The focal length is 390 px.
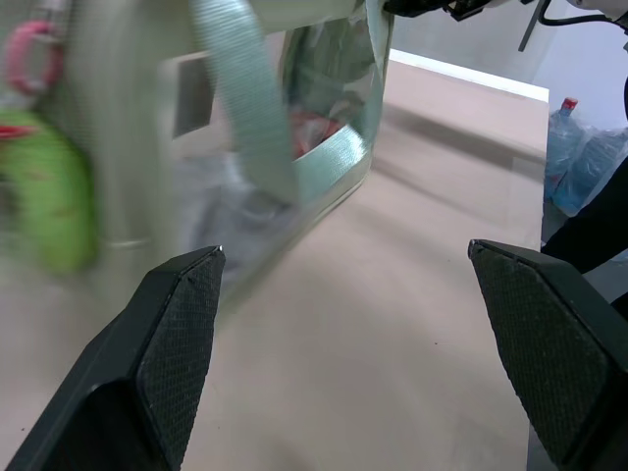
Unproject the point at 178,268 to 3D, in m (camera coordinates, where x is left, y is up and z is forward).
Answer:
(0.028, -0.007, 0.080)

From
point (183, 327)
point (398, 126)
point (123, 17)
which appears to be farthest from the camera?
point (398, 126)

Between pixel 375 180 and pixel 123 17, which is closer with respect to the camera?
pixel 123 17

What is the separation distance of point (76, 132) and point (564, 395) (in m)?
0.16

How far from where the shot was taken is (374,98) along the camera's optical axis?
0.933ft

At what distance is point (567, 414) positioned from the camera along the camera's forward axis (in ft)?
0.21

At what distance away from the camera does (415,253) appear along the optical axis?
0.844 feet

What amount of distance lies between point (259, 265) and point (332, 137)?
3.78 inches

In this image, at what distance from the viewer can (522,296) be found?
78 mm

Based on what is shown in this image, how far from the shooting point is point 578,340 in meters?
0.06

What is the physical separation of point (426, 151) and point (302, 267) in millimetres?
227

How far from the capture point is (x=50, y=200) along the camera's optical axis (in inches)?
5.56

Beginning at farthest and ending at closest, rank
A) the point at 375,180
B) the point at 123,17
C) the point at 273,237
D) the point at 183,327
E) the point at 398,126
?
the point at 398,126
the point at 375,180
the point at 273,237
the point at 123,17
the point at 183,327

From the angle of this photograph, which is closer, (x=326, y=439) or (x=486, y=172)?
(x=326, y=439)

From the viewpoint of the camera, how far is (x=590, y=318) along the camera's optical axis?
6.3cm

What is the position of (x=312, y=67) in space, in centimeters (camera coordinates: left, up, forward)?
(0.1, 12.1, 27.9)

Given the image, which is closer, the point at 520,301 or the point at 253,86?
the point at 520,301

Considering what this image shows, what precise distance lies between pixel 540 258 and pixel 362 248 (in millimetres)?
175

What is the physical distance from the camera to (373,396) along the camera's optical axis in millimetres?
169

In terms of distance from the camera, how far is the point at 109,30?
115 mm

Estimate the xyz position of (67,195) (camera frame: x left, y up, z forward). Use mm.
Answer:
(92, 15, 143)

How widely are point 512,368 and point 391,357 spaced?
0.367 feet

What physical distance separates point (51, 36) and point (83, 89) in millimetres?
18
